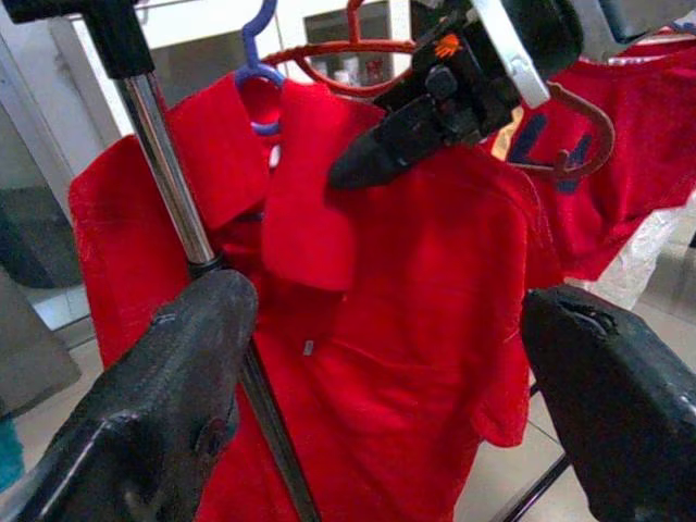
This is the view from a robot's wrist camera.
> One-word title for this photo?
Laundry
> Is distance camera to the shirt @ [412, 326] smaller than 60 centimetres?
yes
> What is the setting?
It's an indoor room with a pale tiled floor and glass-fronted panels in the background.
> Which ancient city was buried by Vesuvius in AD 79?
Pompeii was buried when Mount Vesuvius erupted in AD 79.
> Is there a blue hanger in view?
Yes, near the top.
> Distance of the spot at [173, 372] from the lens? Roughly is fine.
6 centimetres
